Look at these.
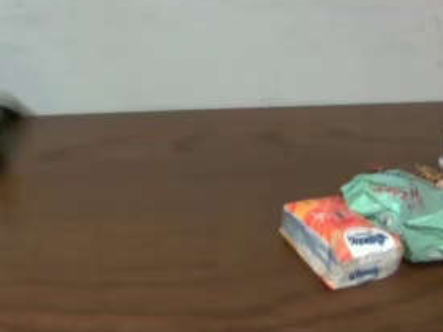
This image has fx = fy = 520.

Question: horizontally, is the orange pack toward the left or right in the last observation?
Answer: right

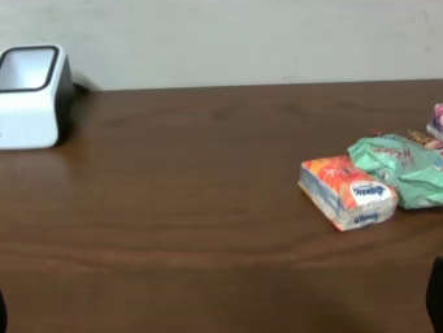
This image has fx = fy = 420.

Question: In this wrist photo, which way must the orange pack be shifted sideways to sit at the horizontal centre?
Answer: left

